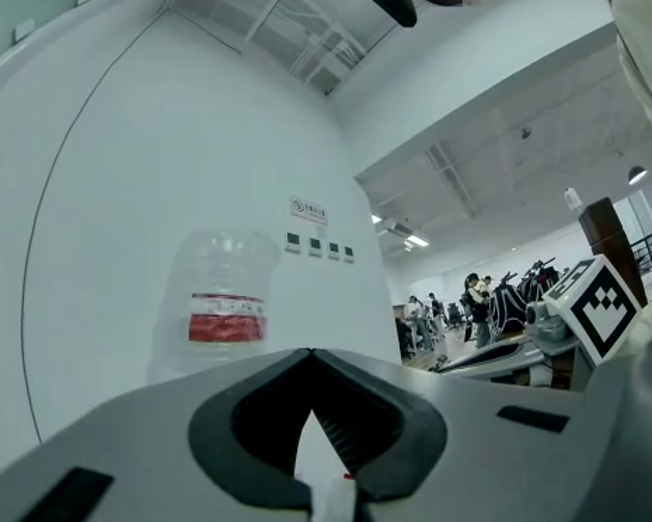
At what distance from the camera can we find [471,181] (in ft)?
13.007

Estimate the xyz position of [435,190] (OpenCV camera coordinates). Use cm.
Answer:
(240.5, -151.5, 418.6)

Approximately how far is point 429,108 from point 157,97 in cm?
163.4

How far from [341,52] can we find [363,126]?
2.733 ft

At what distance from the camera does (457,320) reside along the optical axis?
5.060 meters

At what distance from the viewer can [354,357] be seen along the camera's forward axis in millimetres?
97

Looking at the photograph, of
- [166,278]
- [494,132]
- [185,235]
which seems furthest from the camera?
[494,132]

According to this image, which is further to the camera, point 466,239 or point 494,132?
point 466,239

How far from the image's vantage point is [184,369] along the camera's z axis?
0.370 metres

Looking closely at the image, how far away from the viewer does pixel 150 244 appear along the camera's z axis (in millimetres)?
525

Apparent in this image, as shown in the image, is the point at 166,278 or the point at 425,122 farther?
the point at 425,122

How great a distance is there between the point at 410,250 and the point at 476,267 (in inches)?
73.44

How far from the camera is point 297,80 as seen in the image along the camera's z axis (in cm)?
161.5

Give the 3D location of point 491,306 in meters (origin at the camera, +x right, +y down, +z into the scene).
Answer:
(1.582, 0.461, 1.740)

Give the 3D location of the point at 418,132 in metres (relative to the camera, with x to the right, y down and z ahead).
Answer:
(0.661, -0.891, 1.268)

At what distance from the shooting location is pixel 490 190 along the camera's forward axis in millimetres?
4273

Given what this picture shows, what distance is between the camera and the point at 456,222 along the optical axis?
5326 mm

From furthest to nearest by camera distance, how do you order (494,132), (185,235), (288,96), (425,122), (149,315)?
(494,132), (288,96), (425,122), (185,235), (149,315)

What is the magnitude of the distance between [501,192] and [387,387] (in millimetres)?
6349

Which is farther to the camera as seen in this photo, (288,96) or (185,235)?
(288,96)

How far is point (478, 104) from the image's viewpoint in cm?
100.6

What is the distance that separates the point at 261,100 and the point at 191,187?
0.902m

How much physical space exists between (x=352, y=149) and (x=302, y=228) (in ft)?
3.762
